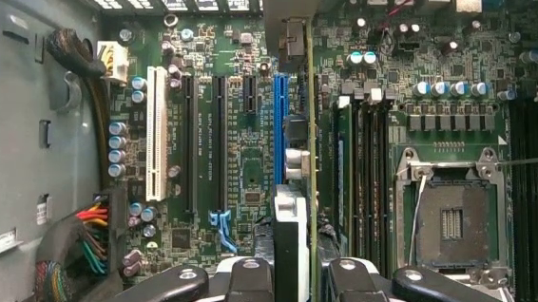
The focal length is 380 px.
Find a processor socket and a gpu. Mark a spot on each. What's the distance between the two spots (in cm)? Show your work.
Processor socket: pixel (451, 220), depth ≈ 25.2 cm
Gpu: pixel (293, 259), depth ≈ 12.1 cm
Gap in the image plane ≈ 11.6 cm
Depth gap = 25.2 - 12.1 = 13.1 cm
Total distance = √(gap in the image plane² + depth gap²) = √(11.6² + 13.1²) = 17.5 cm
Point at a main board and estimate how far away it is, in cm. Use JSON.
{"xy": [247, 174], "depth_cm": 25.2}
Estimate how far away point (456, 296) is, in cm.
8.8
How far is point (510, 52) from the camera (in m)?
0.261
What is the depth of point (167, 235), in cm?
24.8
